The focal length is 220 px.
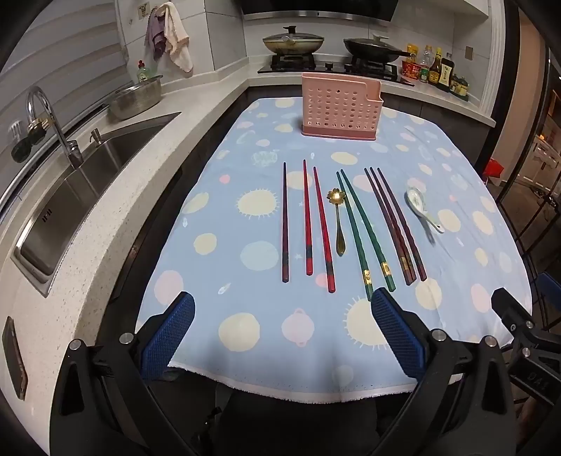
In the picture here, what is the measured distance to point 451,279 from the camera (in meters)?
0.23

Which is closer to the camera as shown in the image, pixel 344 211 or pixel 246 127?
pixel 344 211

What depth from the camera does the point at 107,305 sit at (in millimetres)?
204

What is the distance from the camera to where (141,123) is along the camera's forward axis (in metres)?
0.53

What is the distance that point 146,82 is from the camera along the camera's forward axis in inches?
25.99

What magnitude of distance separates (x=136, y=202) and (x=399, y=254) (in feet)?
1.27

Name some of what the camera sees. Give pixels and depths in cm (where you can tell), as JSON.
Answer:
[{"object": "metal bowl", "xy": [137, 100], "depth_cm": 56.9}, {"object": "blue dotted tablecloth", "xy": [266, 336], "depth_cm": 20.7}, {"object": "pink perforated utensil holder", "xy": [342, 106], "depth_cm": 40.2}, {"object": "gold spoon", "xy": [339, 224], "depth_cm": 30.0}, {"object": "tap", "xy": [52, 122]}, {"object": "phone", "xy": [13, 357]}]

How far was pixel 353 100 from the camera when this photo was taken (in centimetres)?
38.7

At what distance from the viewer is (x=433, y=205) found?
319 mm

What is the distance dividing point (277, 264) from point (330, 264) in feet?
0.21

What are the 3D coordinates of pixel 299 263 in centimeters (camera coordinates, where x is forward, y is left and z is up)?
(26.5, -2.4, -4.4)

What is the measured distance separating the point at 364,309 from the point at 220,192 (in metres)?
0.28

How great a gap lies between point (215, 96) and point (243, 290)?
61.8 cm

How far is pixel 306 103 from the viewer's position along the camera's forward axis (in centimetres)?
41.1

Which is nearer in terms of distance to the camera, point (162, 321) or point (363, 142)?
point (162, 321)

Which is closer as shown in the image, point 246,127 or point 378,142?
point 378,142

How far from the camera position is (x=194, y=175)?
0.45 m

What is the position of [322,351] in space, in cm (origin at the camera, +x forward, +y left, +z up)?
(19.3, -4.3, -12.8)
